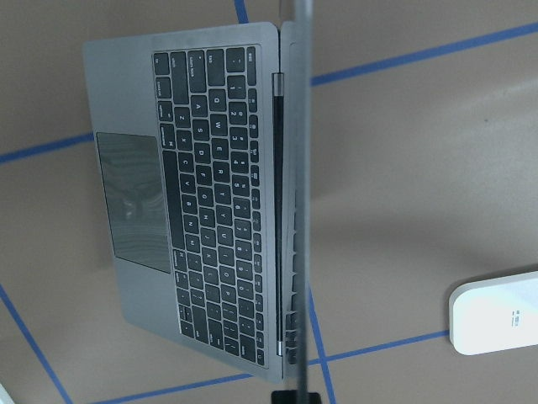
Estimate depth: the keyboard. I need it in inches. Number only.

11.5

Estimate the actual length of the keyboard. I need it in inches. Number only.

10.5

